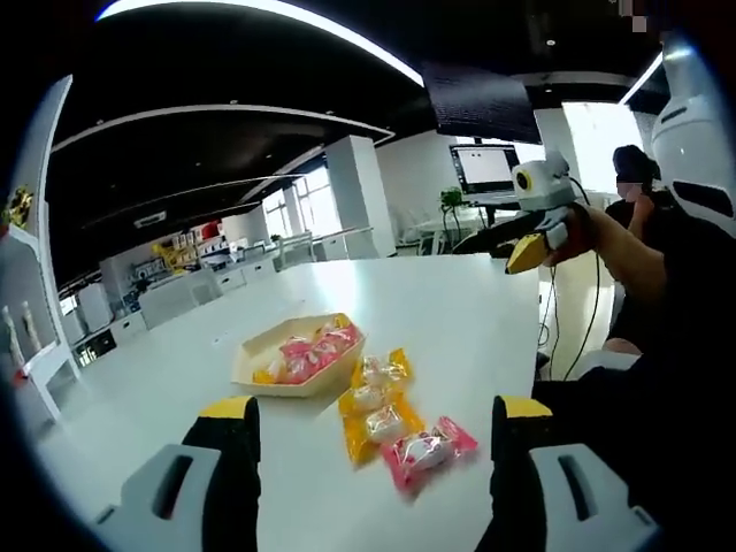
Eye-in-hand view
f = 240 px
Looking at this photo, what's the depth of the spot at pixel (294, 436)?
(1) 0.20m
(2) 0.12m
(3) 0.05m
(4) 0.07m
1
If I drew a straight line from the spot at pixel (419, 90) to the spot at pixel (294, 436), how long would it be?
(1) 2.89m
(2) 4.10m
2
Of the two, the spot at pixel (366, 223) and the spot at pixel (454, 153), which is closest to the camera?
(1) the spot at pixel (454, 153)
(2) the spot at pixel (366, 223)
1
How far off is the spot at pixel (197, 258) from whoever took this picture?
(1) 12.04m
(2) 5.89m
2
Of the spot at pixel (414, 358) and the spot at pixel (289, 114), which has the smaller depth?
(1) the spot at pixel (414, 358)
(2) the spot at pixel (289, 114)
1
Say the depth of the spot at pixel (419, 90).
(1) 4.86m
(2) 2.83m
2
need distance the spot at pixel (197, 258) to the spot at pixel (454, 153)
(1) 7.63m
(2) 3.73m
1
